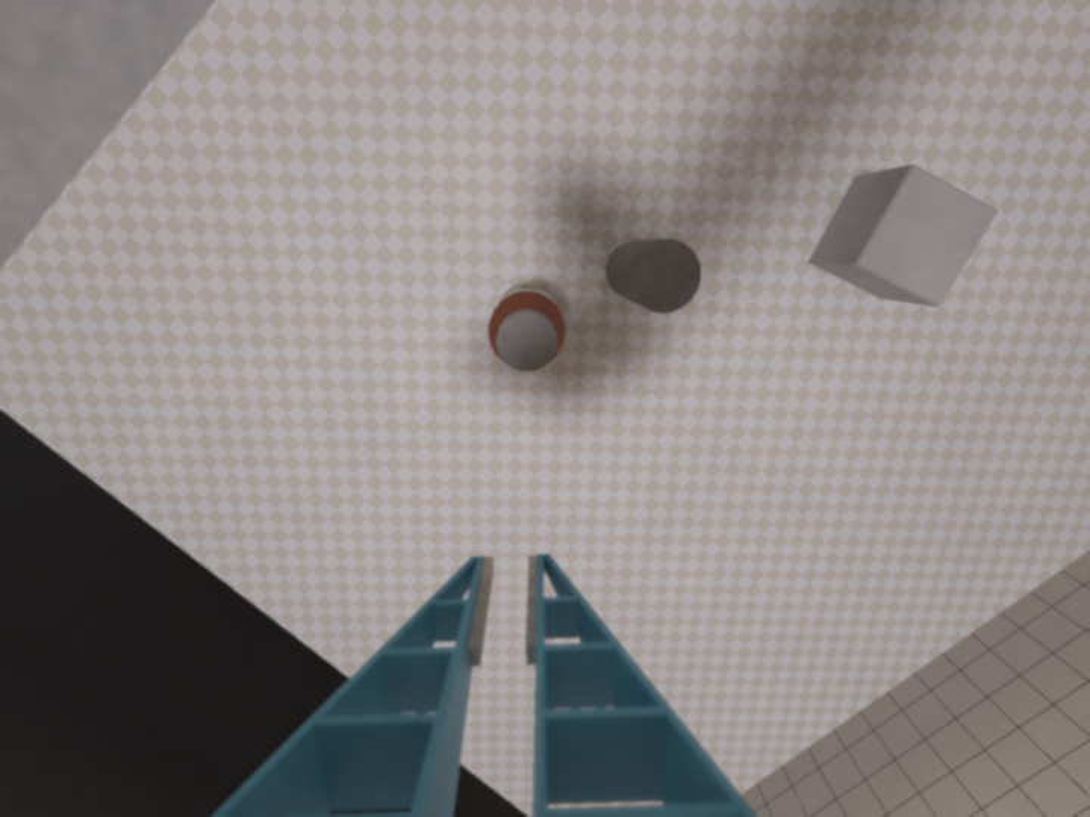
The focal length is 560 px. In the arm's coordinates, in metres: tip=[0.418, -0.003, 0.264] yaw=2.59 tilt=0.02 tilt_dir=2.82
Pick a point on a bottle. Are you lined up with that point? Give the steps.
Bottle: pixel (527, 329)
Going straight down, the gripper lands at: (521, 360)
Error right in the picture ~ 0.006 m
Error up in the picture ~ 0.038 m
Picture right, in the arm's axes = (cos(yaw), sin(yaw)) = (cos(2.59), sin(2.59)) = (-0.852, 0.524)
Picture up, in the arm's axes = (-sin(yaw), cos(yaw)) = (-0.524, -0.852)
Move = error right * picture right + error up * picture up = 0.006 * (-0.852, 0.524) + 0.038 * (-0.524, -0.852) = (-0.025, -0.029) m
Target = tip + move = (0.418, -0.003) + (-0.025, -0.029) = (0.393, -0.032) m
Length of the move = sqrt((-0.025)**2 + (-0.029)**2) = 0.038 m
Lined up (within 0.02 m)? 0.038 >= 0.02, so no
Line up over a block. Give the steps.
Block: pixel (903, 235)
Going straight down, the gripper lands at: (521, 360)
Error right in the picture ~ 0.223 m
Error up in the picture ~ 0.076 m
Picture right, in the arm's axes = (cos(yaw), sin(yaw)) = (cos(2.59), sin(2.59)) = (-0.852, 0.524)
Picture up, in the arm's axes = (-sin(yaw), cos(yaw)) = (-0.524, -0.852)
Move = error right * picture right + error up * picture up = 0.223 * (-0.852, 0.524) + 0.076 * (-0.524, -0.852) = (-0.230, 0.052) m
Target = tip + move = (0.418, -0.003) + (-0.230, 0.052) = (0.188, 0.049) m
Length of the move = sqrt((-0.230)**2 + 0.052**2) = 0.236 m
Already lined up (within 0.02 m)? 0.236 >= 0.02, so no
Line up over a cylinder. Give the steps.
Cylinder: pixel (654, 274)
Going straight down, the gripper lands at: (521, 360)
Error right in the picture ~ 0.073 m
Error up in the picture ~ 0.060 m
Picture right, in the arm's axes = (cos(yaw), sin(yaw)) = (cos(2.59), sin(2.59)) = (-0.852, 0.524)
Picture up, in the arm's axes = (-sin(yaw), cos(yaw)) = (-0.524, -0.852)
Move = error right * picture right + error up * picture up = 0.073 * (-0.852, 0.524) + 0.060 * (-0.524, -0.852) = (-0.094, -0.013) m
Target = tip + move = (0.418, -0.003) + (-0.094, -0.013) = (0.324, -0.016) m
Length of the move = sqrt((-0.094)**2 + (-0.013)**2) = 0.095 m
Already lined up (within 0.02 m)? 0.095 >= 0.02, so no
